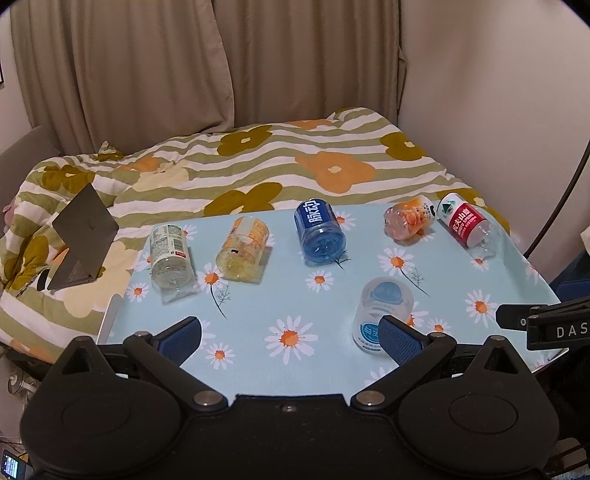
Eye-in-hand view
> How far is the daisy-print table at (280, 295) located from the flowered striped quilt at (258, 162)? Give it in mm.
Best guess: 736 millimeters.
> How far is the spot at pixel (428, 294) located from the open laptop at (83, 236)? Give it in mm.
Best guess: 849 millimeters.
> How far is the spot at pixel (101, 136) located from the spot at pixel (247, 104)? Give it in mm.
Best guess: 925 millimeters.
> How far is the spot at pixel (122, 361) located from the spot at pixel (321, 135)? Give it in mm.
Best guess: 1279 millimeters.
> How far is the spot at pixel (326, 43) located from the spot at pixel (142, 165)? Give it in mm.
Best guess: 1134 millimeters.
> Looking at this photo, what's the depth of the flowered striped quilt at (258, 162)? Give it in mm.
The depth is 982 millimeters.
